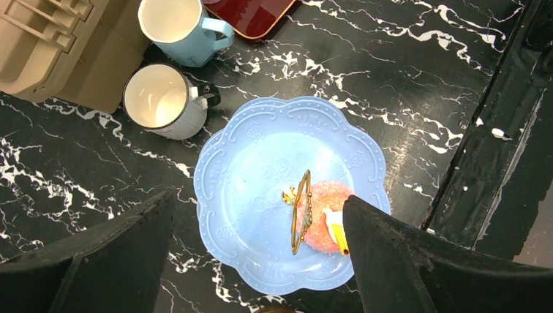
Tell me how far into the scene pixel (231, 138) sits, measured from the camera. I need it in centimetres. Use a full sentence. Seen from the camera, pixel (231, 138) lies at a depth of 25.6 centimetres.
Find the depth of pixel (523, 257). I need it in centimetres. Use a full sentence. Pixel (523, 257) sits 43.2 centimetres from the camera.
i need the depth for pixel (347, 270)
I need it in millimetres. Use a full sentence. Pixel (347, 270) lies at roughly 250 millimetres from the camera.
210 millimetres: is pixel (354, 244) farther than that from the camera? No
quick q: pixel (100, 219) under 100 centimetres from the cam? Yes
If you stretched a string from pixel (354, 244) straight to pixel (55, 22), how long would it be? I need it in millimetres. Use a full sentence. Measured point to point, pixel (354, 244) and pixel (55, 22) are 346 millimetres apart.
